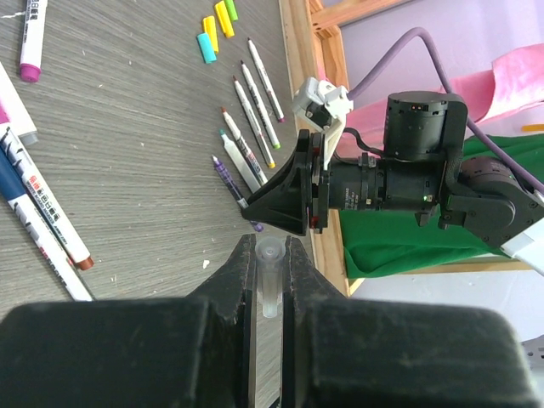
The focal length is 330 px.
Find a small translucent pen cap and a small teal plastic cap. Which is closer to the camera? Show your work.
Small translucent pen cap: pixel (269, 248), depth ~ 12.5 cm
Small teal plastic cap: pixel (205, 42), depth ~ 37.0 cm
Compare the depths: 12.5 < 37.0
Closer: small translucent pen cap
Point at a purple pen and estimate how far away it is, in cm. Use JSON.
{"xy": [219, 167], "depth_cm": 37.2}
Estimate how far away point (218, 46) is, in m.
0.41
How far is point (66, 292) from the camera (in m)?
0.21
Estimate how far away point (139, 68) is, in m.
0.29
